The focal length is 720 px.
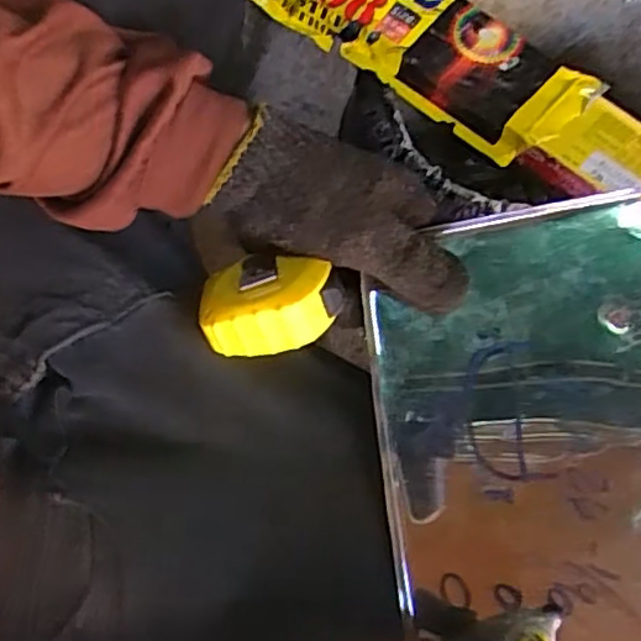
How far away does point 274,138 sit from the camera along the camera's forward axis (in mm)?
345

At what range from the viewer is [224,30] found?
0.381 metres

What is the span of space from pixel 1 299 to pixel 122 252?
71 millimetres

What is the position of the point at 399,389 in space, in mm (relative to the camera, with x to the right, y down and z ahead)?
(40, 36, 375)

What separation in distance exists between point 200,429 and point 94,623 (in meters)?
0.105

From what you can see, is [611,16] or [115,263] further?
[611,16]

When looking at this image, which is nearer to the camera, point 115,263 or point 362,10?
point 115,263

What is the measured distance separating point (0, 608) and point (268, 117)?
0.879 feet

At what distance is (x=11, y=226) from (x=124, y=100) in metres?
0.099

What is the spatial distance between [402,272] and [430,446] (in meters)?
0.089

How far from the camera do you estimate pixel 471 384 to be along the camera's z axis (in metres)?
0.372

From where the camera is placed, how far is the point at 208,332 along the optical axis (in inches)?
13.97

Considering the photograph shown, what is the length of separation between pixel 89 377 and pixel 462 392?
192mm

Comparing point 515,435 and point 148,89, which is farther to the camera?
point 515,435

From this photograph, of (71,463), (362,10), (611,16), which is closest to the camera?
(71,463)

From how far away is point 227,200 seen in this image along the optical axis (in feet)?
1.188

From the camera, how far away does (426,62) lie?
17.59 inches

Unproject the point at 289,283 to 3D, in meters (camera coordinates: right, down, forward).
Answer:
(-0.016, -0.018, 0.346)

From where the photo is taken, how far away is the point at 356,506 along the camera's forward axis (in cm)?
35.8

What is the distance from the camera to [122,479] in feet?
1.157

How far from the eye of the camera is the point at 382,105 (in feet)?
1.525

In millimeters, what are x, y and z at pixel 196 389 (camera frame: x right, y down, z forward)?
(-64, 36, 364)

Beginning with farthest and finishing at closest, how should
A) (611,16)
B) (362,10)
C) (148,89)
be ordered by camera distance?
(611,16) → (362,10) → (148,89)
